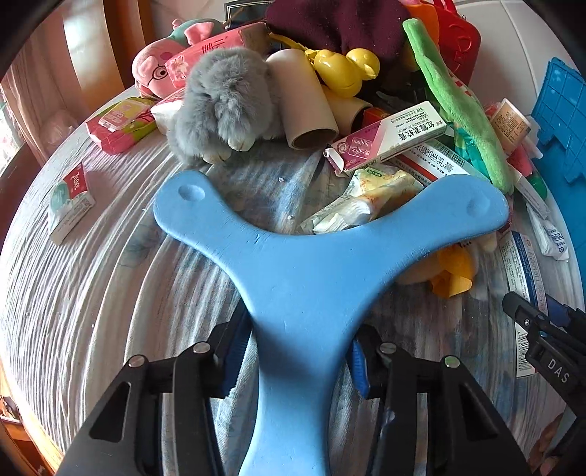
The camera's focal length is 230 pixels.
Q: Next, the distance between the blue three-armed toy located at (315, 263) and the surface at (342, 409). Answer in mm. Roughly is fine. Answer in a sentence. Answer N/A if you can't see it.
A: The direct distance between the blue three-armed toy located at (315, 263) and the surface at (342, 409) works out to 79 millimetres.
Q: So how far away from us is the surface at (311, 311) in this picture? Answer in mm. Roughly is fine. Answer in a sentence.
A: The range from the camera to the surface at (311, 311) is 93 millimetres.
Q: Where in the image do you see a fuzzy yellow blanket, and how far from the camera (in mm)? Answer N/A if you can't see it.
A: N/A
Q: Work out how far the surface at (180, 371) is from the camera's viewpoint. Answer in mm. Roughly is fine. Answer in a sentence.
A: The camera is separated from the surface at (180, 371) by 61 millimetres.
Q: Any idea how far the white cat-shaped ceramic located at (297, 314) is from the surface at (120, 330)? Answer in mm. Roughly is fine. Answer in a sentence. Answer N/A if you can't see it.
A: N/A
